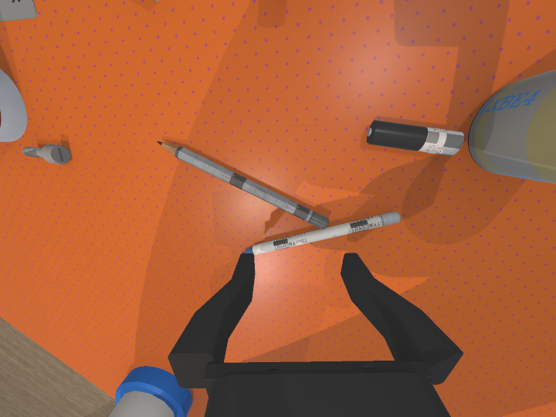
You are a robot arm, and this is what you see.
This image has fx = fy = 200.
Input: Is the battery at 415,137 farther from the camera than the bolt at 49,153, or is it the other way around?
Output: bolt
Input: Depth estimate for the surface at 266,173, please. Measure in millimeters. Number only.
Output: 151
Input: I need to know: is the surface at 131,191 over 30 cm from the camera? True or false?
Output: false
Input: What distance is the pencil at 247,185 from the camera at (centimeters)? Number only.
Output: 14.7
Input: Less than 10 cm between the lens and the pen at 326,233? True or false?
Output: false
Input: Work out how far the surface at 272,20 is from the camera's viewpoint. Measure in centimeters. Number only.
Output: 12.2
